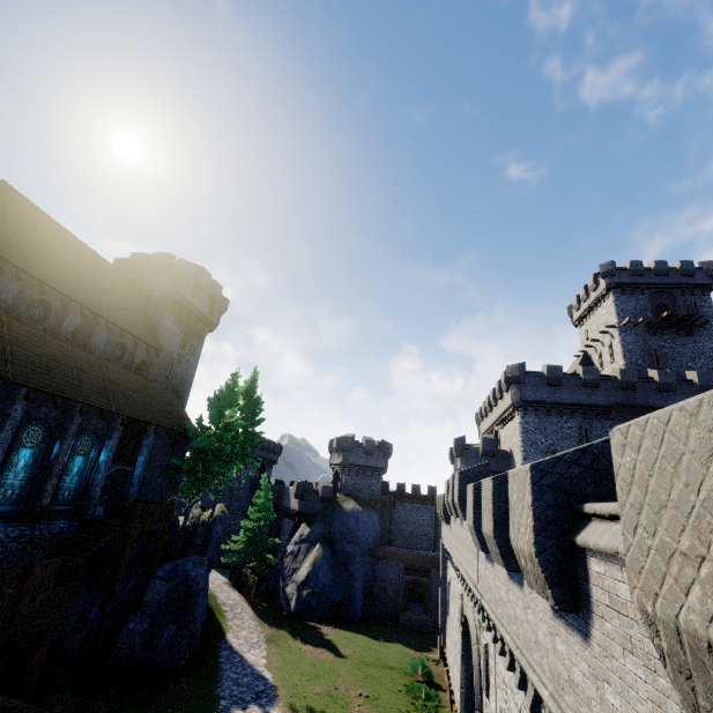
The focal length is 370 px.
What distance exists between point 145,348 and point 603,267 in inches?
1895

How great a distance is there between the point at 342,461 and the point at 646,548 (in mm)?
43943

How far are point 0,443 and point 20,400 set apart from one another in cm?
190

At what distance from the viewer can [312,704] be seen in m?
20.4

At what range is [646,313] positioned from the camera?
4032cm

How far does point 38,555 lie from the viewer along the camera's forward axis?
17.8 m

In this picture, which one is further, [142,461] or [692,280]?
[692,280]

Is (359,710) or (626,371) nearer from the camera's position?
(359,710)

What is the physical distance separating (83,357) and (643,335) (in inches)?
1973

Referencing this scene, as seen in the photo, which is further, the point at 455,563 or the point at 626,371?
the point at 626,371

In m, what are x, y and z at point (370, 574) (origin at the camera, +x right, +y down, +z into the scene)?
(1.42, 21.71, 36.97)

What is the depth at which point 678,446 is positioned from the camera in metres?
2.12

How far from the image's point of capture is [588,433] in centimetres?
3162

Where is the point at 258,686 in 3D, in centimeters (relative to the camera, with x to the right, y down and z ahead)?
(-564, 1906, 2160)

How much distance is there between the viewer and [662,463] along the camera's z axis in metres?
2.25

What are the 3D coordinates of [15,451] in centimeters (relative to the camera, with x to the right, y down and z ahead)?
(-1567, 436, 1725)

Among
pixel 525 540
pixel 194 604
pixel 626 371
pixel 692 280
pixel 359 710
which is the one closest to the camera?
pixel 525 540

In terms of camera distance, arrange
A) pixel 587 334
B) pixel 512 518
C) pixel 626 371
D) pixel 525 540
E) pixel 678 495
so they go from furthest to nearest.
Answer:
1. pixel 587 334
2. pixel 626 371
3. pixel 512 518
4. pixel 525 540
5. pixel 678 495

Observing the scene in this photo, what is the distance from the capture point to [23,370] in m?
17.2

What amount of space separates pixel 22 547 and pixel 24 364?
27.3 ft

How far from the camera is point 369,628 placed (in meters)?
32.6

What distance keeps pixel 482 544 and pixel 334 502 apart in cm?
3472

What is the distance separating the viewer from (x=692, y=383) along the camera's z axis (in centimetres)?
3149
